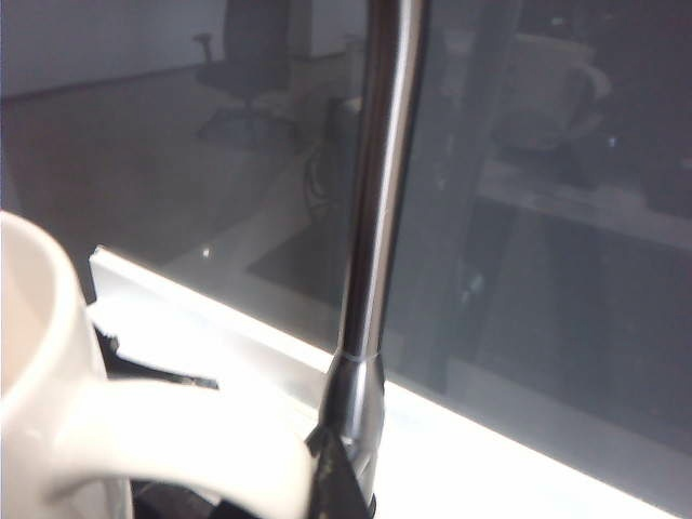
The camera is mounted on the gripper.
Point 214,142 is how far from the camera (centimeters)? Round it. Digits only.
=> 36
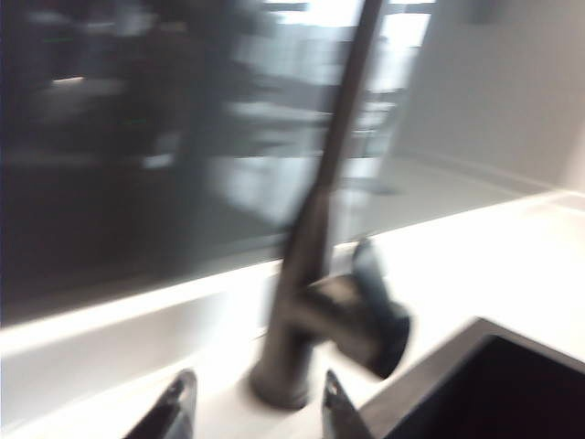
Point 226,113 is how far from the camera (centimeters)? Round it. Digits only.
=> 28
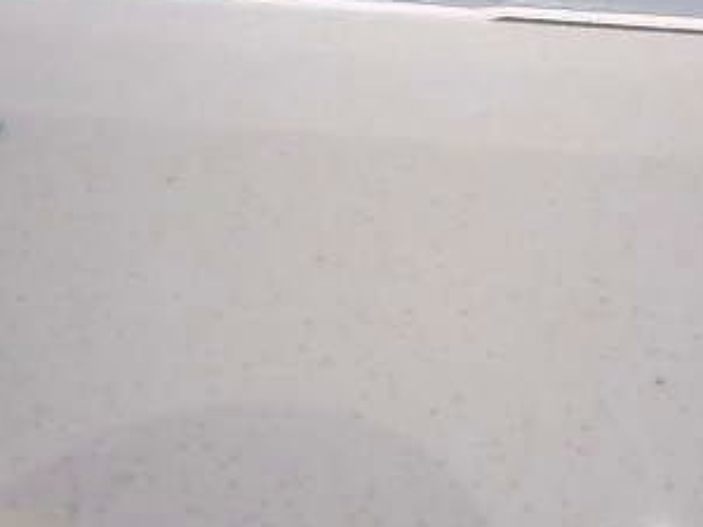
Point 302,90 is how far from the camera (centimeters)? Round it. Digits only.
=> 34
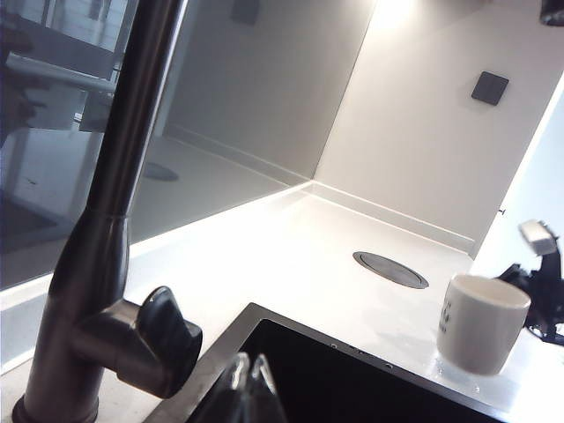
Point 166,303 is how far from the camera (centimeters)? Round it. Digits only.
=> 18
